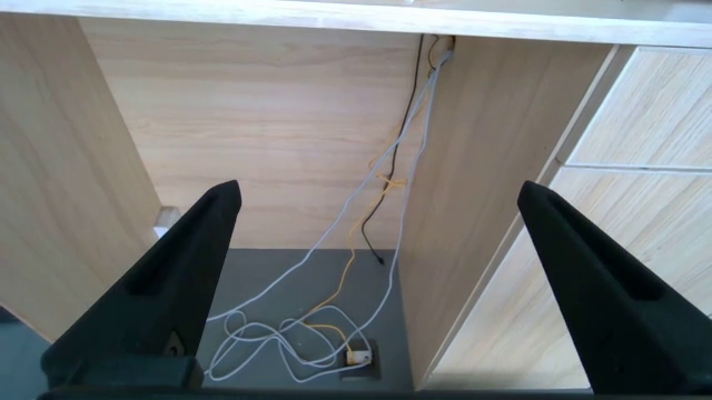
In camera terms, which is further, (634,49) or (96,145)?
(96,145)

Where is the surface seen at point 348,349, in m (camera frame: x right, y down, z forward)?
(-0.018, 0.382, 1.035)

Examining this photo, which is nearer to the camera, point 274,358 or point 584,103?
point 584,103

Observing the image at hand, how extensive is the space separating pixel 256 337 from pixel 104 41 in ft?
2.60

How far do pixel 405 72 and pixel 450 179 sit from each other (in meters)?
0.27

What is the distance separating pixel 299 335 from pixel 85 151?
684 mm

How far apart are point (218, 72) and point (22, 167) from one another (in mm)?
387

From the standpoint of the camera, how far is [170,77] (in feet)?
2.67

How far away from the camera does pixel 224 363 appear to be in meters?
1.01

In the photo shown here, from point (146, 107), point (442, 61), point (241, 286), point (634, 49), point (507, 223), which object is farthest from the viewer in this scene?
point (241, 286)

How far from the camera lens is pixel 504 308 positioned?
0.60 m

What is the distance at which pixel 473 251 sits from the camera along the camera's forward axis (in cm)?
61.3

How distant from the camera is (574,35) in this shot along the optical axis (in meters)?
0.28

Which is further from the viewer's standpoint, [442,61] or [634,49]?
[442,61]

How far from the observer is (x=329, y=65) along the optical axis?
2.629ft

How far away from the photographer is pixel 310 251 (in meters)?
1.23

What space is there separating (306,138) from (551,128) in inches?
24.89

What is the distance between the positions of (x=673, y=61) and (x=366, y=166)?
2.411ft

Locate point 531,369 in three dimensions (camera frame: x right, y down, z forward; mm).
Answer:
(377, 340, 808)

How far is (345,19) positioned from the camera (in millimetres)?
267

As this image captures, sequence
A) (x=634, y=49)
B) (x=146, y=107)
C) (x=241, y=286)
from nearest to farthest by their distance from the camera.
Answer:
1. (x=634, y=49)
2. (x=146, y=107)
3. (x=241, y=286)

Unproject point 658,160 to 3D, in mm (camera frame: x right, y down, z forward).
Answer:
(300, -50, 373)

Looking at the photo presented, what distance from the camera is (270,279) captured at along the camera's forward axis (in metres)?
1.17
